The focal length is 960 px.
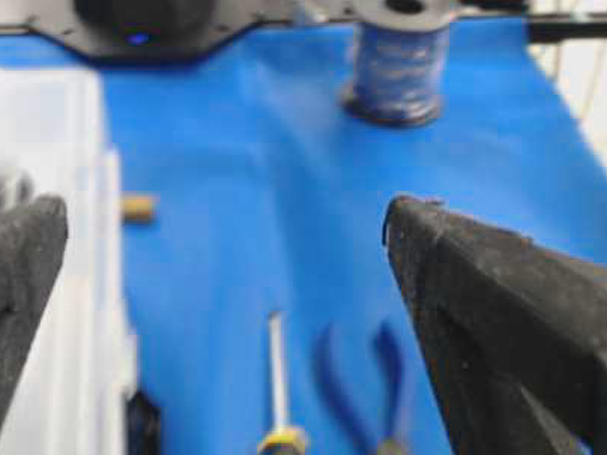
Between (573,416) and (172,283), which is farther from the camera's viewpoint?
(172,283)

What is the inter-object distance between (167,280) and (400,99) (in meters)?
0.23

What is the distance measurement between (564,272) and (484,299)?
0.033 feet

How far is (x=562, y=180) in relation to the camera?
2.237 feet

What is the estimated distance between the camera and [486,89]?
76.1cm

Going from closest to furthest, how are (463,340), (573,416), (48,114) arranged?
1. (573,416)
2. (463,340)
3. (48,114)

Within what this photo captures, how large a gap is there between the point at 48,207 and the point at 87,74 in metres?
0.35

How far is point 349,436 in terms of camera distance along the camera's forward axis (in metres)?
0.51

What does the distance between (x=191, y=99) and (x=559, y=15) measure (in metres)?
0.34

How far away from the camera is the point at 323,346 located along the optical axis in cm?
55.8

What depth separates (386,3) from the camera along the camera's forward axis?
69.8 centimetres

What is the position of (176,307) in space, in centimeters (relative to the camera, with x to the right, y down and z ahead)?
(-7.6, 4.8, 57.0)

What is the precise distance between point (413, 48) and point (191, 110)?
0.17 m

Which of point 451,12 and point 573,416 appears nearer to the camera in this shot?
point 573,416

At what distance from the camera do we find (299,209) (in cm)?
64.6

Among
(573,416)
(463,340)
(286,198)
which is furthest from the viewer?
(286,198)

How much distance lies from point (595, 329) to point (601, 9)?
86.3 cm

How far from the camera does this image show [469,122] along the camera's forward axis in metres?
0.73

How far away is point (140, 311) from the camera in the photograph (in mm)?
562

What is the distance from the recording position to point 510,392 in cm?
13.7

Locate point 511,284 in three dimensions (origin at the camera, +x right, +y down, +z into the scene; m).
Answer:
(0.024, 0.007, 0.116)

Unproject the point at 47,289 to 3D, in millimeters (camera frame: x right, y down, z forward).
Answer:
(-42, 10, 156)

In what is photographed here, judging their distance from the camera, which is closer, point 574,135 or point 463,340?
point 463,340
